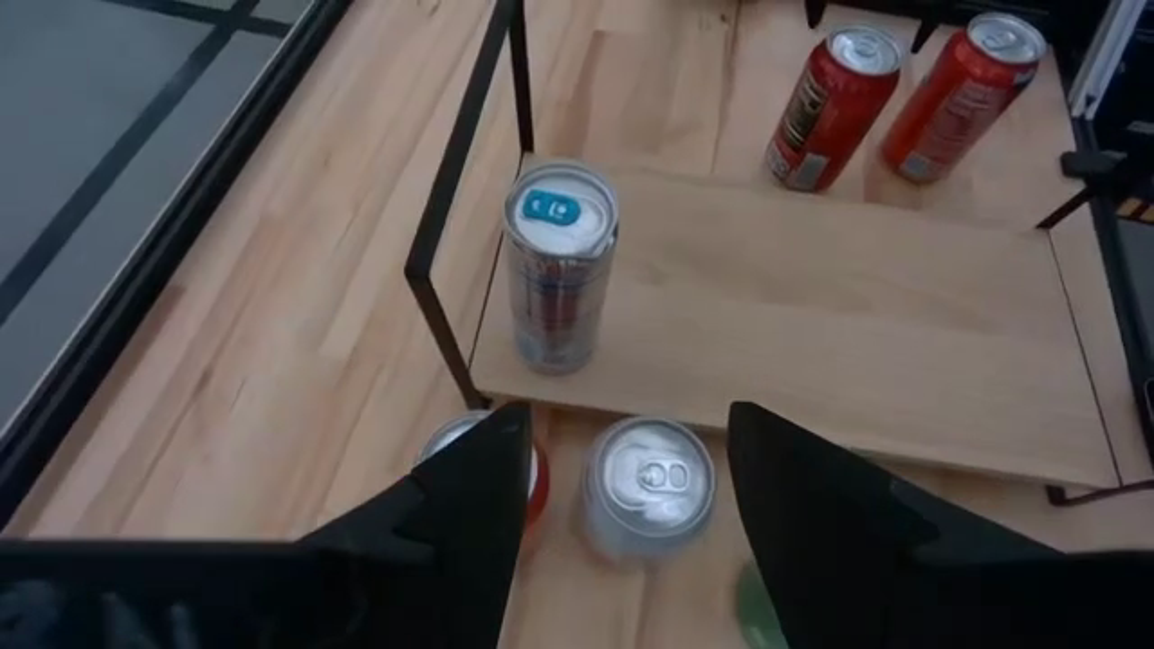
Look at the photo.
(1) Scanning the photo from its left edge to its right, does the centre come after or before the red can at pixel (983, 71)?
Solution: before
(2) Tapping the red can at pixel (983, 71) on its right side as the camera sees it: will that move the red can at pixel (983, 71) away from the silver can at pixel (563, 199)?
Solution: no
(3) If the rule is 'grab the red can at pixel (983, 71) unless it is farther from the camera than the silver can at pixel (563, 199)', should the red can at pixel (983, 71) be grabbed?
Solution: no
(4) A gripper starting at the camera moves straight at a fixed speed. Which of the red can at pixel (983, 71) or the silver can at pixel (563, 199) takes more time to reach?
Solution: the red can
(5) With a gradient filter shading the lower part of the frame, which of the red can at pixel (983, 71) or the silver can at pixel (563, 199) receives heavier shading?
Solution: the silver can
